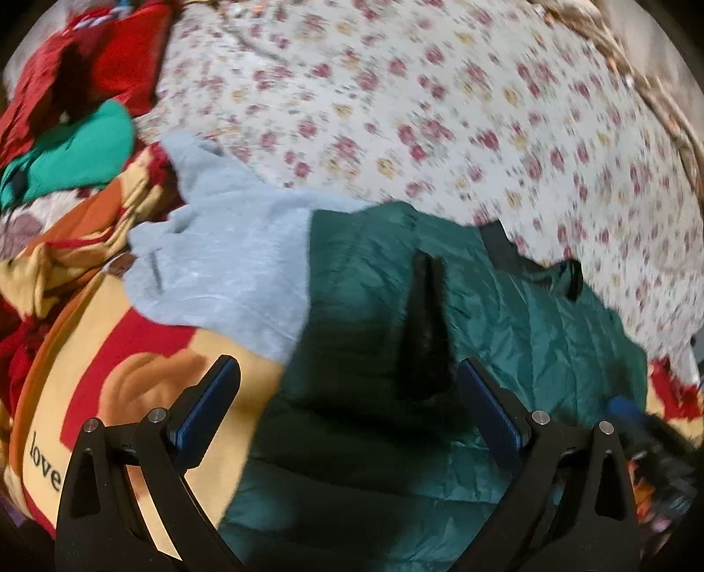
Input: the floral bedsheet near [440, 110] further from lens than the grey sweatshirt near [229, 264]
(Y/N)
Output: Y
Input: Depth estimate for the dark green puffer jacket near [528, 317], please. (Unit: m) Digits only.
Output: 0.197
Input: Need depth of the point at [154, 416] from the camera. (Unit: m) Digits only.
Output: 0.064
